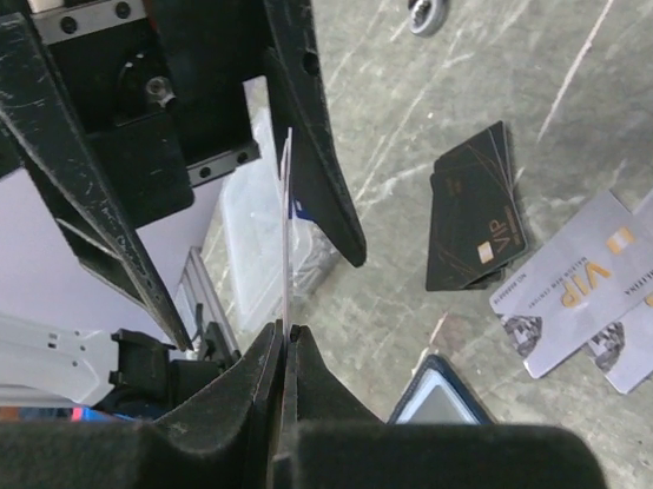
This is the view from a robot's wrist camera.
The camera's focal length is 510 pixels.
> Estimate the physical length of the thin pale credit card located at [591, 273] from the picture. I need it in centimetres. Round it. Format: JSON
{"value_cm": 8}
> Determine whether the thin pale credit card located at [591, 273] is wider than 2 centimetres. Format: JSON
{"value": true}
> What is the distance between the camera and the thin pale credit card located at [591, 273] in centimetres? Round it. Format: JSON
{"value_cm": 24}
